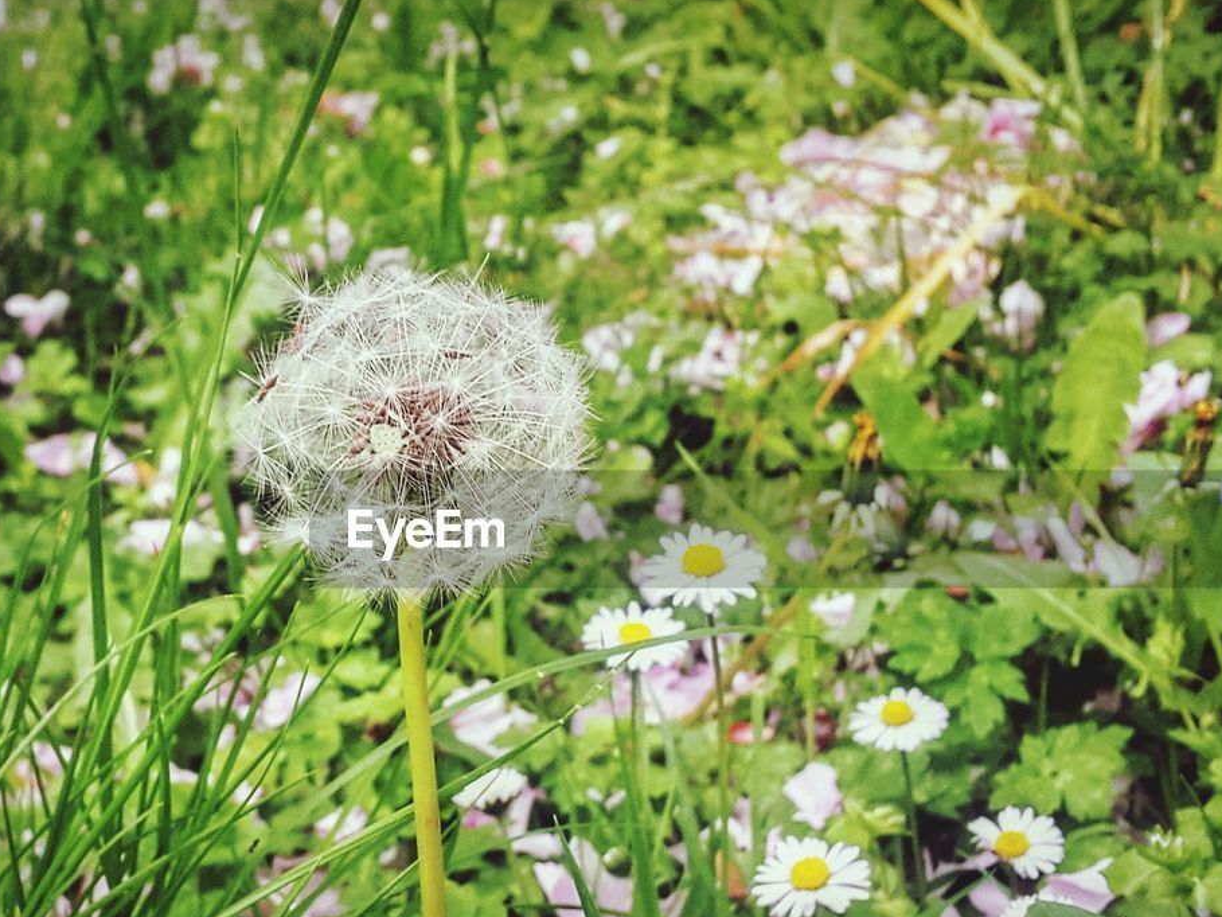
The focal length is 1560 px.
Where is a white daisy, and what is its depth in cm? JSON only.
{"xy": [811, 877], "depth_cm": 26.7}
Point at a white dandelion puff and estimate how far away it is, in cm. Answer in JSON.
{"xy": [417, 430], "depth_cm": 20.4}
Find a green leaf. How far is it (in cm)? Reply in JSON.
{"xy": [1097, 387], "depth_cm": 36.8}
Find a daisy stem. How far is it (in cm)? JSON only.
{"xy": [641, 849], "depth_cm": 26.0}
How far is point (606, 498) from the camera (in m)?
0.39
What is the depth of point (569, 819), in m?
0.30
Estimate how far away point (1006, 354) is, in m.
0.41
